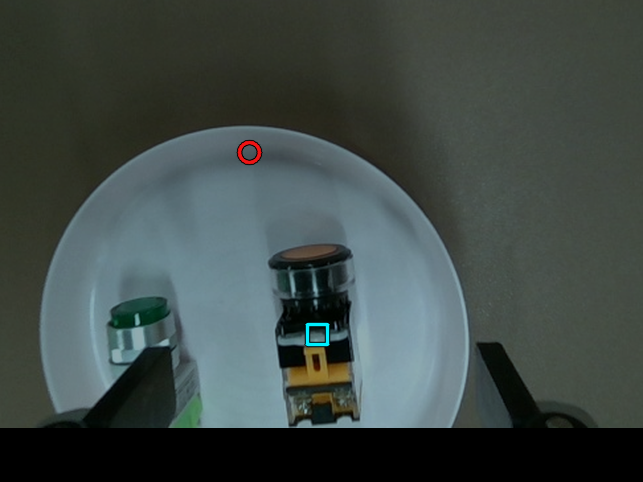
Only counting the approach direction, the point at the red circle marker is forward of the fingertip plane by 7 centimetres.
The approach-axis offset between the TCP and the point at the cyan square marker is 3 centimetres.
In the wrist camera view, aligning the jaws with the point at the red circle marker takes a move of 4 centimetres left and 6 centimetres up.
